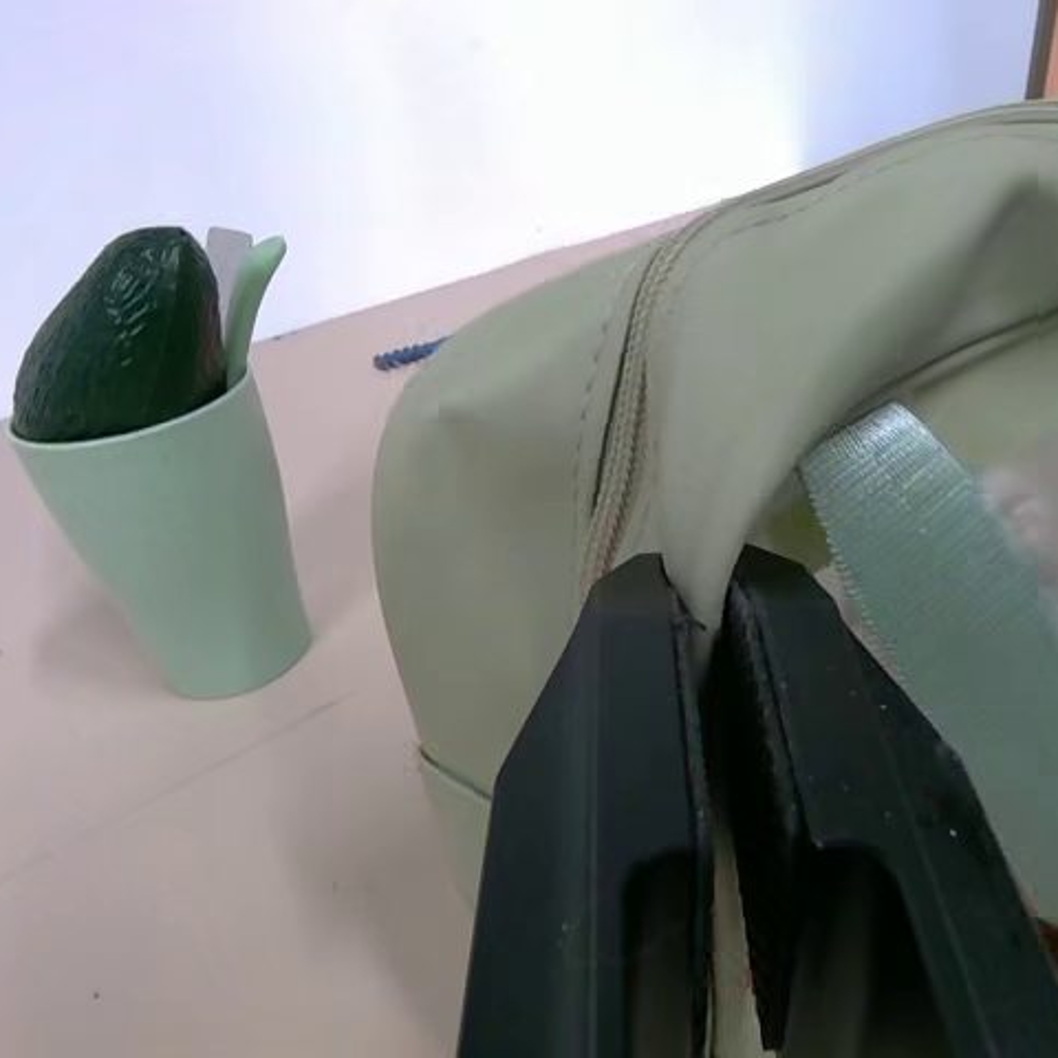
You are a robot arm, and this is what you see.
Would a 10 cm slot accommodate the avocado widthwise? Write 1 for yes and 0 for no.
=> 1
